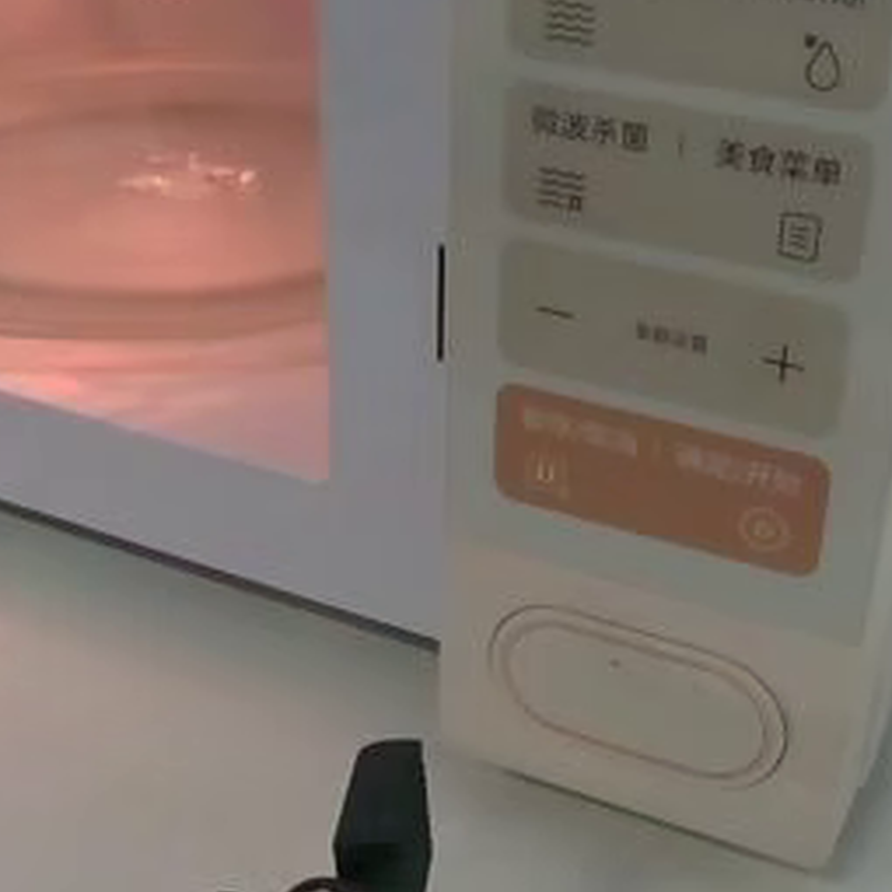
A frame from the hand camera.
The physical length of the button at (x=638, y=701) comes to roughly 5.7 cm.
